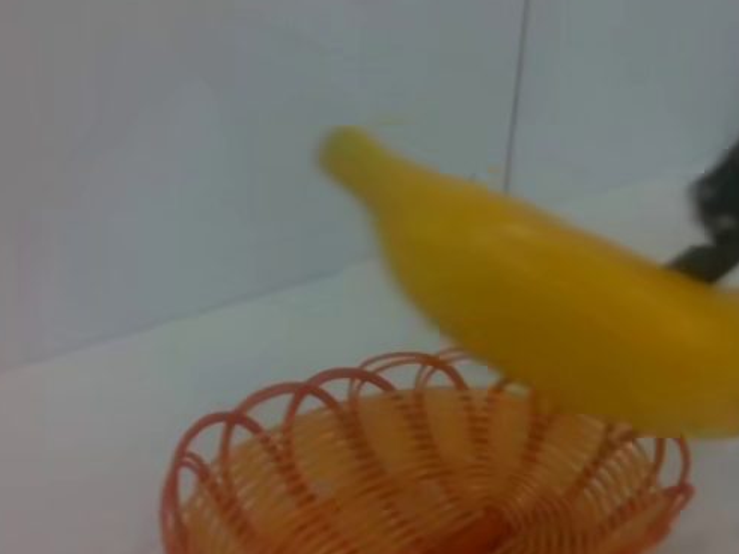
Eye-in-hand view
### Give me the direct distance from the surface at <273, 191> to the surface at <271, 0>. Roughly is fine.
10 cm

### Tell me the distance from the viewpoint to the surface at <128, 327>. Roughly is fine.
46 cm

### From where this photo was taken, how far away is the surface at <98, 56>? Roughly is fine.
41 cm

### Distance of the surface at <14, 39> from the lens? Roughly is fine.
38 cm

### Is the surface at <398, 104> or is the surface at <271, 0> the farther one from the camera?
the surface at <398, 104>

### Please tell me the depth of the surface at <273, 191> as seen from the camera. Roughly is fine.
51 cm

### Estimate the camera's range to the surface at <125, 458>. Roughly is fine.
36 cm

### Any idea how far the surface at <98, 56> is from the surface at <125, 458>? Roughly is fine.
18 cm

